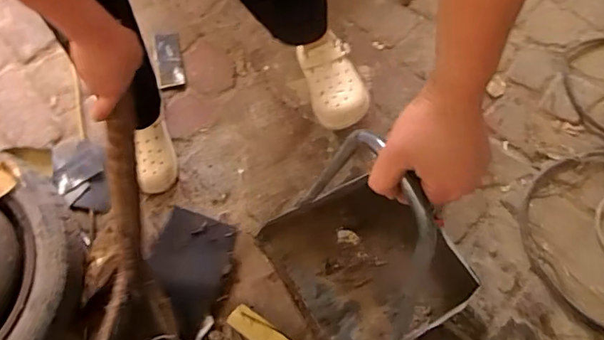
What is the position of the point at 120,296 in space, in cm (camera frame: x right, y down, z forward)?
(-30.0, 21.0, 78.5)

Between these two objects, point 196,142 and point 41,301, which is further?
point 196,142

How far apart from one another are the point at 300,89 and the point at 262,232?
12.49 inches

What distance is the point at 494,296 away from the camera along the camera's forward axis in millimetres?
896

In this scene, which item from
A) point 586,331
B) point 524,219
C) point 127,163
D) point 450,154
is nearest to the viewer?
point 450,154

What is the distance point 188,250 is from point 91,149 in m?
0.291

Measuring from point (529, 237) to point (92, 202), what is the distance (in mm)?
820

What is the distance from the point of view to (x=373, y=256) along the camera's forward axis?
2.966 feet

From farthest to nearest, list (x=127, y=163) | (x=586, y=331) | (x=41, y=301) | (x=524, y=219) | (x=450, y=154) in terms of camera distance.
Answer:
(x=524, y=219) > (x=586, y=331) > (x=41, y=301) > (x=127, y=163) > (x=450, y=154)

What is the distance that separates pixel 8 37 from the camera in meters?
1.043

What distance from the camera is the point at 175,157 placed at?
965mm

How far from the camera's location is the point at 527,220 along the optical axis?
961 mm

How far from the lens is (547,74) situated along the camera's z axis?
1095 millimetres

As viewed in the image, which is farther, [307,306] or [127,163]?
[307,306]

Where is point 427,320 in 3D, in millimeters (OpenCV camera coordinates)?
(206, 250, 842)

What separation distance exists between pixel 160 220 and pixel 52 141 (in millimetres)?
284

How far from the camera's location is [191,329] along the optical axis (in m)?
0.871

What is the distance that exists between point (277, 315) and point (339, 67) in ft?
1.574

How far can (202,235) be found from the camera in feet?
3.005

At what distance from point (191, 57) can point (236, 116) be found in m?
0.173

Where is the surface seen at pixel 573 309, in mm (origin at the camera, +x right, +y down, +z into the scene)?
(459, 237, 891)

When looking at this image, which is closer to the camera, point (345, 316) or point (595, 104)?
point (345, 316)

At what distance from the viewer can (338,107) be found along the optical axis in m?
0.932
